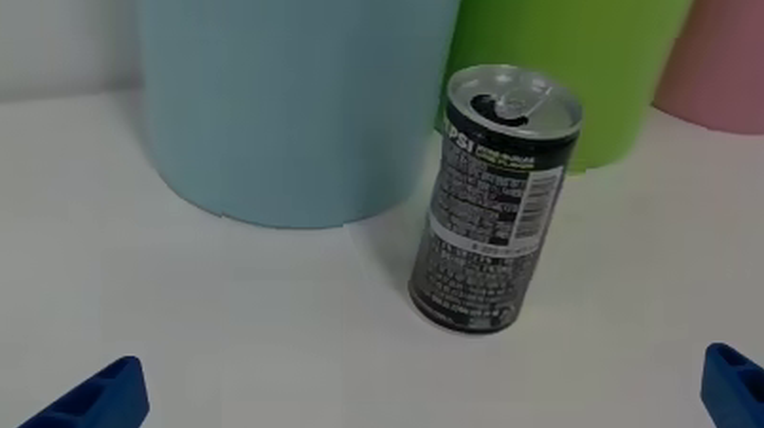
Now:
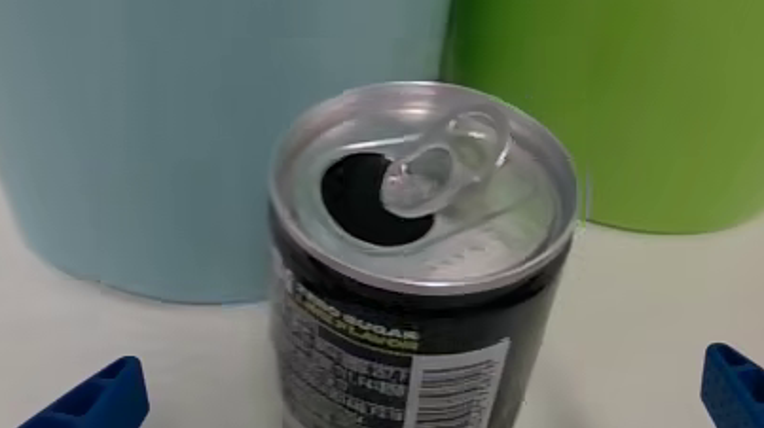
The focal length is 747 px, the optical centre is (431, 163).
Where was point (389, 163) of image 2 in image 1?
[495, 100]
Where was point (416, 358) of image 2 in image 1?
[530, 173]
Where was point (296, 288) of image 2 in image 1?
[476, 148]
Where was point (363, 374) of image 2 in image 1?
[505, 186]
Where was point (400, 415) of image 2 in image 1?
[516, 209]
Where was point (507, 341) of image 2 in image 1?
[561, 167]
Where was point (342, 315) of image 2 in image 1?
[501, 155]
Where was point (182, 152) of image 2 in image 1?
[335, 121]
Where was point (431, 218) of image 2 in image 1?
[524, 117]
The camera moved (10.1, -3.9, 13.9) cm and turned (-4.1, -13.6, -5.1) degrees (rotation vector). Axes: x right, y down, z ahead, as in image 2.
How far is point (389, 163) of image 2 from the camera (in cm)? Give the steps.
Same point in image 1: (495, 100)
Lens distortion: small
Corrected for the turn = (495, 100) rotated by (4.1, 13.6, 5.1) degrees = (690, 55)
Shift in x = 690 - 389 = 301 px
Pixels from centre = 690 - 431 = 259 px
Depth = (focal length * move right - pixels from centre * move ahead) / shift = (747 * 10.1 - 259 * 13.9) / 301 = (7544.7 - 3600.1) / 301 = 3944.6 / 301 = 13.1 cm
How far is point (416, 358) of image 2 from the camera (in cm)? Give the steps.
Same point in image 1: (530, 173)
Lens distortion: small
Corrected for the turn = (530, 173) rotated by (4.1, 13.6, 5.1) degrees = (721, 136)
Shift in x = 721 - 416 = 305 px
Pixels from centre = 721 - 431 = 290 px
Depth = (focal length * move right - pixels from centre * move ahead) / shift = (747 * 10.1 - 290 * 13.9) / 305 = (7544.7 - 4031) / 305 = 3513.7 / 305 = 11.5 cm
